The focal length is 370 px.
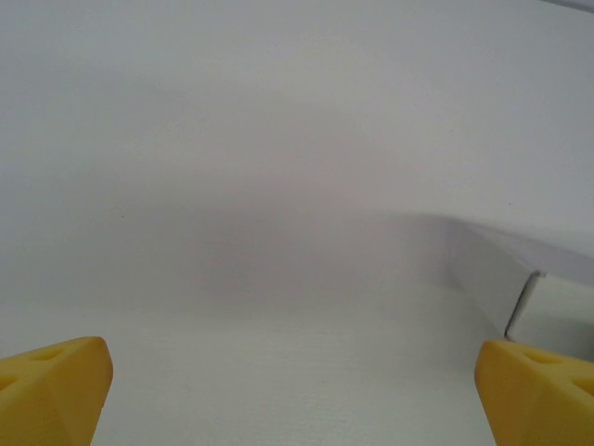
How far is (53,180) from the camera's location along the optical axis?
0.265m

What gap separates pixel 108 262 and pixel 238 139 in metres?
0.140

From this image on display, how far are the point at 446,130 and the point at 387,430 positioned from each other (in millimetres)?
277

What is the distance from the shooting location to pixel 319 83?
0.353 metres

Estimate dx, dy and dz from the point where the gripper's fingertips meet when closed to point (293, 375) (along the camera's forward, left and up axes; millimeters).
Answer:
(155, 2, -70)

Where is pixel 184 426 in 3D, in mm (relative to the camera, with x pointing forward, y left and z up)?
(224, 68, -127)

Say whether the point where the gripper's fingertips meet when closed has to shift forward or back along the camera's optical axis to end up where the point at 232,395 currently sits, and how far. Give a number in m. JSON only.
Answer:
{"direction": "forward", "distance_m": 0.143}

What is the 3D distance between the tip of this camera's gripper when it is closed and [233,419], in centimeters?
17.0

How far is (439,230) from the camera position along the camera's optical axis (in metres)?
0.317

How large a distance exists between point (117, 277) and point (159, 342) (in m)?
0.053

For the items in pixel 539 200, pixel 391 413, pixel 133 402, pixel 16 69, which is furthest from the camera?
pixel 539 200

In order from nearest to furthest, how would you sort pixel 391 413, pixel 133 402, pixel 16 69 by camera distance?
pixel 133 402
pixel 391 413
pixel 16 69

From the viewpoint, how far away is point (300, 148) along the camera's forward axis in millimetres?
319

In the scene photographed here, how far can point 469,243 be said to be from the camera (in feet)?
0.996

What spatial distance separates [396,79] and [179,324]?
1.032 feet

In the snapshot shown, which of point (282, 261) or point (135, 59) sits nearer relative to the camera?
point (282, 261)

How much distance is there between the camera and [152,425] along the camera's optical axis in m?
0.221

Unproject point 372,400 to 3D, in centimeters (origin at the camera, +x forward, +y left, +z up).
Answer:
(25.3, -5.5, -12.4)

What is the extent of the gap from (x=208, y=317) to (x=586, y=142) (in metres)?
0.441

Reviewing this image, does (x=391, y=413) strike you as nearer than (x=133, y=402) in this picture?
No

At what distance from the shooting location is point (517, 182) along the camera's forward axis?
1.173 ft

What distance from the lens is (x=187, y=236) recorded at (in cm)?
26.9

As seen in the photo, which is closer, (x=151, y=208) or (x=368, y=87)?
(x=151, y=208)

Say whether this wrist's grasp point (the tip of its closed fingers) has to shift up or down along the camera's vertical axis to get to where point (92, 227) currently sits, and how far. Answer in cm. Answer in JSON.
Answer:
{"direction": "up", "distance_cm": 3.2}

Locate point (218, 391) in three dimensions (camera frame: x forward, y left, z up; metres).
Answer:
(0.235, 0.049, -0.109)

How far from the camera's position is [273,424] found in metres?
0.235

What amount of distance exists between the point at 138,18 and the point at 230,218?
219 mm
